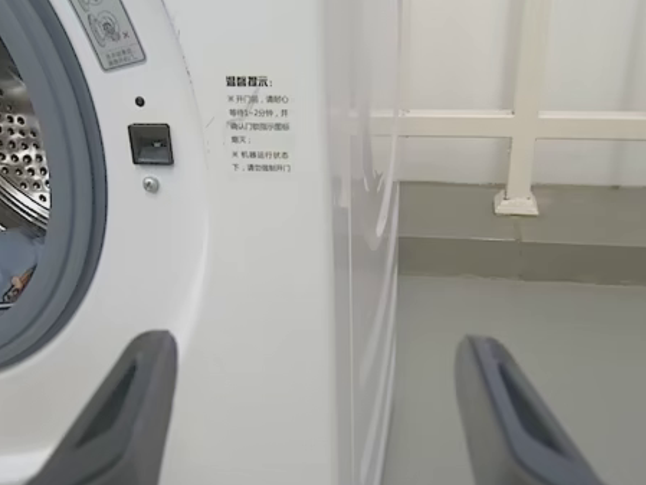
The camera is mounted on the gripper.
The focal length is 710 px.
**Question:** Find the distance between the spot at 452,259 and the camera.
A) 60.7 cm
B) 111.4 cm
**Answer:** B)

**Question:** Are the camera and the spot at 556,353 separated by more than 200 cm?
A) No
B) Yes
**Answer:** A)

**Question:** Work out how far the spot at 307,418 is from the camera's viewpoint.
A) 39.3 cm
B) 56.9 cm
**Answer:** A)

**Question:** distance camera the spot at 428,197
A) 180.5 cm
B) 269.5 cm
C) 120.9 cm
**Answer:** C)

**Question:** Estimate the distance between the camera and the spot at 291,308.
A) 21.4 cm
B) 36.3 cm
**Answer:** B)

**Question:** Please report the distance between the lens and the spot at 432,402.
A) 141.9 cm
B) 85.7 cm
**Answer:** B)

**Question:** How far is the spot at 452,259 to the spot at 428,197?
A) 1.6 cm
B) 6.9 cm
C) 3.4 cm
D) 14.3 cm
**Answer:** D)

